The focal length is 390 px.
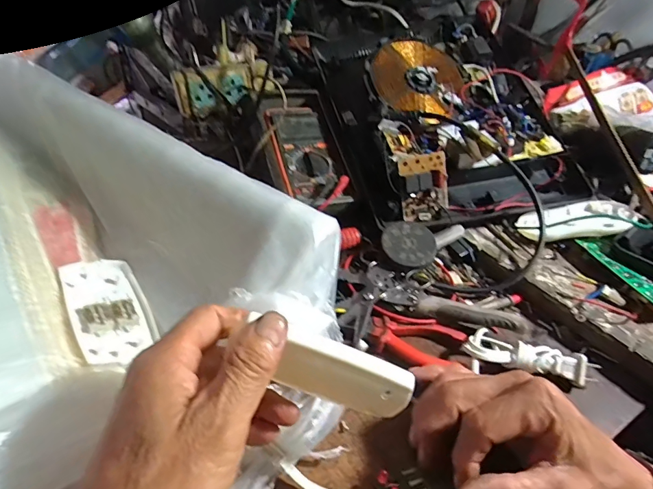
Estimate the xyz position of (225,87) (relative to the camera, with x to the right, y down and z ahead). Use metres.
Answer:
(-0.139, -0.216, 0.541)

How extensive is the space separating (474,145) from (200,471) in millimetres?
436

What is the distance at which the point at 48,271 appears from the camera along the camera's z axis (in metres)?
0.317

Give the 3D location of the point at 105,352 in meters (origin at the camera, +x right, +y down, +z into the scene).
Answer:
(-0.162, 0.079, 0.287)

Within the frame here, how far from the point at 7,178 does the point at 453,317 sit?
1.435 ft

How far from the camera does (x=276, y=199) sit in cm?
31.4

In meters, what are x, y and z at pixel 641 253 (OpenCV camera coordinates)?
(0.346, 0.010, 0.430)

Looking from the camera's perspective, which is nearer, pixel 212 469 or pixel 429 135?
pixel 212 469

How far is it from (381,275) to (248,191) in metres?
0.165

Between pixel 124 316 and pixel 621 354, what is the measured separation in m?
0.434

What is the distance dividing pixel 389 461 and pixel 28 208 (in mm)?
375

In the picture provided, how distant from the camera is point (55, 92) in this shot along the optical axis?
1.264 feet

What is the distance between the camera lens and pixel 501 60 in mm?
698

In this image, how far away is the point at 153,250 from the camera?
1.143 ft

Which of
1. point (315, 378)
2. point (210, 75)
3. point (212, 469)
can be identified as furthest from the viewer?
point (210, 75)

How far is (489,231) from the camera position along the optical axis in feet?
1.598

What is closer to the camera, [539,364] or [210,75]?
[539,364]

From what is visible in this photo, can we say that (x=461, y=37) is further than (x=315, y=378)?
Yes

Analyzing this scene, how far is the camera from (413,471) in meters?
0.273

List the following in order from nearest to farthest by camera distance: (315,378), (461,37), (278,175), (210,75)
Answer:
(315,378)
(278,175)
(210,75)
(461,37)

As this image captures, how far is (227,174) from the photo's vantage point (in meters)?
0.331

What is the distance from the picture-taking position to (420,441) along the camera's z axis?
26.6cm

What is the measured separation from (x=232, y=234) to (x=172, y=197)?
6.9cm
